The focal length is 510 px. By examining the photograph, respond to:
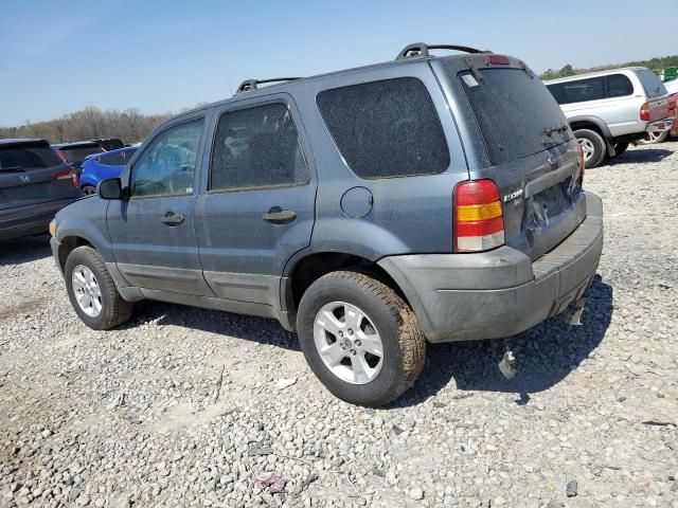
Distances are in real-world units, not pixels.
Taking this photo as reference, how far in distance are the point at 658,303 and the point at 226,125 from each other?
339 cm

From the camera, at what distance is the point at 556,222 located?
296 cm

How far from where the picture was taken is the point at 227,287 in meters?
3.53

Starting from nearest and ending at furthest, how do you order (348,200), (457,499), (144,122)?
1. (457,499)
2. (348,200)
3. (144,122)

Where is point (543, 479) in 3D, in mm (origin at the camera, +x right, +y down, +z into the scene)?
(931, 1027, 2316)

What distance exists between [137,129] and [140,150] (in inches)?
1991

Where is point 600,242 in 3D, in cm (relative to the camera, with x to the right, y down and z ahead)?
(162, -7, 316)

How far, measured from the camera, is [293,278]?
126 inches

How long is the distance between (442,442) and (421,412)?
0.95 feet

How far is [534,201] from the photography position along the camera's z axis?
2762 mm

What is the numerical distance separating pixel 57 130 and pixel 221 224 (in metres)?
53.2

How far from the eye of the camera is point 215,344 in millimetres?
4141

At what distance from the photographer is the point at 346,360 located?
3.10 m

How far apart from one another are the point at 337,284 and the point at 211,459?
116 cm

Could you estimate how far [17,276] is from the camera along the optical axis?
278 inches

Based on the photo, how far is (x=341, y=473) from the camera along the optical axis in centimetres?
254

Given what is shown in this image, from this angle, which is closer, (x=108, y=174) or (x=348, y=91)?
(x=348, y=91)

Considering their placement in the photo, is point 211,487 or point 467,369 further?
point 467,369

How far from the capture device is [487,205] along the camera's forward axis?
7.92 ft

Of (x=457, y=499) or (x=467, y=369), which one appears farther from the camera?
(x=467, y=369)

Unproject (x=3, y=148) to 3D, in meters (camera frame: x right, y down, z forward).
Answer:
(-4.99, -1.57, 7.60)

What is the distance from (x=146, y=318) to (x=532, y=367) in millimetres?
3534

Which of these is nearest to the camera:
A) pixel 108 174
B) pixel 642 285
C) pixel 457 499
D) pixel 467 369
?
pixel 457 499
